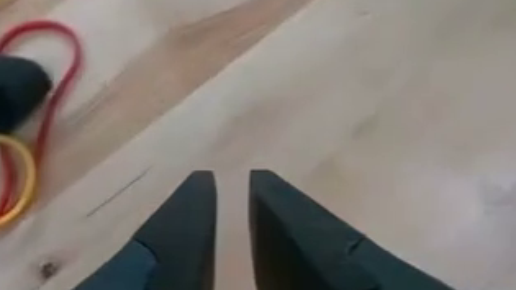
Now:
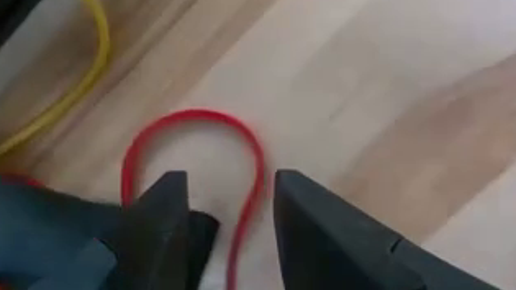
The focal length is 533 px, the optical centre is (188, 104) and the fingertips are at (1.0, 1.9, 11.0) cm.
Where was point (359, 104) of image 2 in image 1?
[140, 28]
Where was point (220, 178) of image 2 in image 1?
[53, 61]
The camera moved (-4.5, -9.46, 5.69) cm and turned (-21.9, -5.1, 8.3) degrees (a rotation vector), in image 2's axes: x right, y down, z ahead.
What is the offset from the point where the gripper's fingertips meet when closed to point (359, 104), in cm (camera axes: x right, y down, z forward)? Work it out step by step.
Same point in image 1: (140, 28)
Lens distortion: small
Corrected for the turn = (140, 28) rotated by (21.9, 5.1, -8.3) degrees = (157, -196)
Shift in y = -196 - 104 = -300 px
Pixels from centre = -196 - 104 = -300 px
Depth = (focal length × move down - pixels from centre × move ahead) / shift = (533 × (-9.46) - (-300) × 5.69) / (-300) = (-5042.18 - (-1707)) / (-300) = -3335.18 / (-300) = 11.1 cm
Right of the camera = (x - centre x) × depth / focal length = (359 - 188) × 11.1 / 533 = 3.6 cm
Down from the camera = (y - centre y) × depth / focal length = (104 - 104) × 11.1 / 533 = 0.0 cm
Offset = (right, down, depth) - fingertips = (3.6, 0.0, 11.1) - (1.0, 1.9, 11.0) = (2.6, -1.9, 0.1) cm
Between the fingers? maybe
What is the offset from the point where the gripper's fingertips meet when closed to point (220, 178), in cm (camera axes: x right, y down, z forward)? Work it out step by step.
Same point in image 1: (53, 61)
Lens distortion: small
Corrected for the turn = (53, 61) rotated by (21.9, 5.1, -8.3) degrees = (71, -139)
Shift in y = -139 - 178 = -317 px
Pixels from centre = -139 - 104 = -243 px
Depth = (focal length × move down - pixels from centre × move ahead) / shift = (533 × (-9.46) - (-243) × 5.69) / (-317) = (-5042.18 - (-1382.67)) / (-317) = -3659.51 / (-317) = 11.5 cm
Right of the camera = (x - centre x) × depth / focal length = (220 - 188) × 11.5 / 533 = 0.7 cm
Down from the camera = (y - centre y) × depth / focal length = (178 - 104) × 11.5 / 533 = 1.6 cm
Offset = (right, down, depth) - fingertips = (0.7, 1.6, 11.5) - (1.0, 1.9, 11.0) = (-0.3, -0.3, 0.5) cm
Between the fingers? maybe
